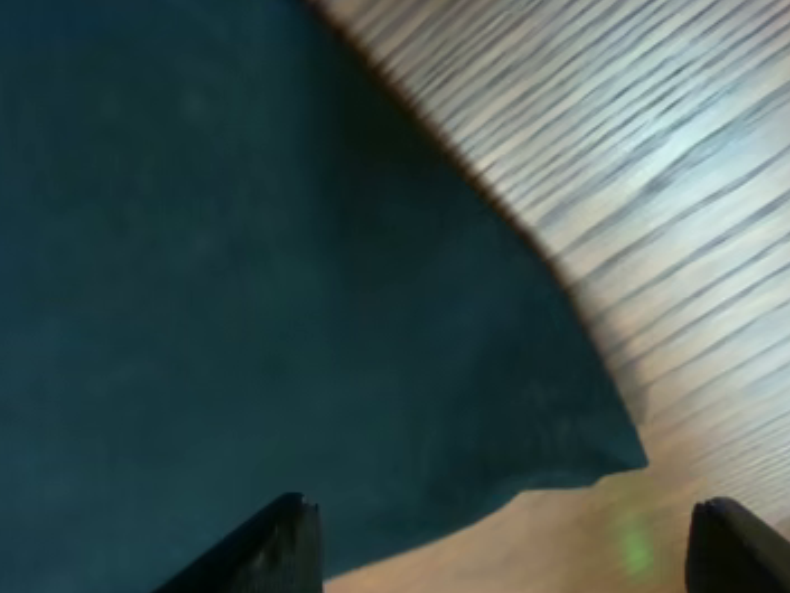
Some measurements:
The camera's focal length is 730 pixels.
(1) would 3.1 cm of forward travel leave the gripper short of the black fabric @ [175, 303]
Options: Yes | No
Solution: Yes
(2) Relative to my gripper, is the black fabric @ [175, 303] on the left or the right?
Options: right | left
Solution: left
